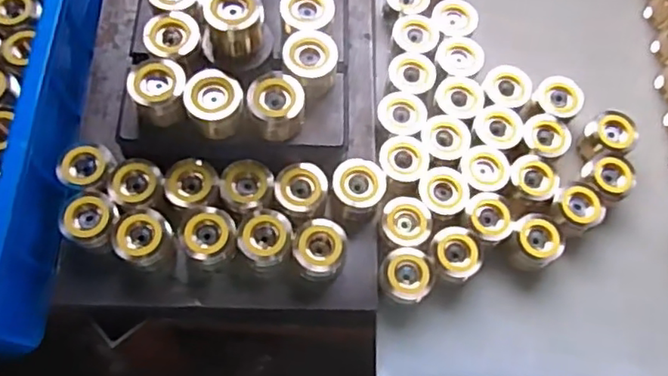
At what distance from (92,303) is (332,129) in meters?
0.220

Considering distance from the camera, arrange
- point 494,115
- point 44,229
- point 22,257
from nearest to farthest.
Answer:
point 22,257
point 44,229
point 494,115

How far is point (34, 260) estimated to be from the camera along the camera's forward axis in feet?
1.454

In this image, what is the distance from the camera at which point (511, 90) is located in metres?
0.527

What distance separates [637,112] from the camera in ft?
1.814

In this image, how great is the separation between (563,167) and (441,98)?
122 mm

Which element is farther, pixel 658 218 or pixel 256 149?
pixel 658 218

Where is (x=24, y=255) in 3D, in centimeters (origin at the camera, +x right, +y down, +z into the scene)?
(-22.1, 4.8, 42.5)

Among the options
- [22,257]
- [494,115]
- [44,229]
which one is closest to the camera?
[22,257]

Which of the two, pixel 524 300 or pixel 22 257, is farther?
pixel 524 300

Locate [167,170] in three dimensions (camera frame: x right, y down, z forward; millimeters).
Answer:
(-129, -14, 460)

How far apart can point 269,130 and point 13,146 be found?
17.5cm

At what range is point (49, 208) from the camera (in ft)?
1.546

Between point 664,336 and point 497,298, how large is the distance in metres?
0.134

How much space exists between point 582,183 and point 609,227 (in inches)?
1.73

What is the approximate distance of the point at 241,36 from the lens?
430mm

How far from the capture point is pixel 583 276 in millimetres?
498

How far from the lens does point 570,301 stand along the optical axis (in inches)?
19.45

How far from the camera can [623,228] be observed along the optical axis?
50.9cm

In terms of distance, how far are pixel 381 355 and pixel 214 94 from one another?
237 millimetres

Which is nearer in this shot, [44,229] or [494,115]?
[44,229]

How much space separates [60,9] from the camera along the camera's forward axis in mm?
446

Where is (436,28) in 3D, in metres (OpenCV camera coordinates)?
(0.093, -0.146, 0.543)
